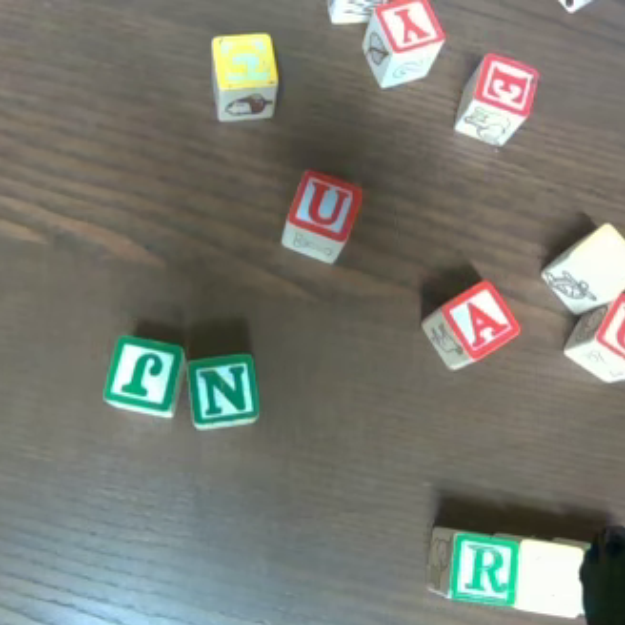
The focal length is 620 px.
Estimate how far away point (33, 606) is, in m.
0.278
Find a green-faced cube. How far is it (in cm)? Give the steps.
Position in the image: (145, 364)
Opposite edges: (138, 410), (152, 341)
Apparent span = √((152 - 138)² + (410 - 341)²) = 70 px
True span ≈ 3.1 cm
Distance from the camera = focal length · true span / apparent span = 620 · 3.1 / 70 = 27.5 cm
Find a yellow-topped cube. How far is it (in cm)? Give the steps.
Position in the image: (242, 65)
Opposite edges: (214, 79), (277, 74)
Apparent span = √((277 - 214)² + (79 - 74)²) = 63 px
True span ≈ 3.1 cm
Distance from the camera = focal length · true span / apparent span = 620 · 3.1 / 63 = 30.5 cm
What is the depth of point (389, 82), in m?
0.342
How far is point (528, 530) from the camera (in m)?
0.303
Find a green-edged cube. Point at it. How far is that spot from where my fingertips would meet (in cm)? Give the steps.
Where the fingertips would meet: pixel (267, 563), depth ≈ 9.5 cm
Green-edged cube: pixel (471, 561), depth ≈ 26.9 cm
Forward = object depth - fingertip depth = 26.9 - 9.5 = 17.4 cm
Right of the fingertips ≈ 8.7 cm
Down from the fingertips ≈ 6.1 cm
Total distance = √(forward² + right² + down²) = √(17.4² + 8.7² + 6.1²) = 20.4 cm
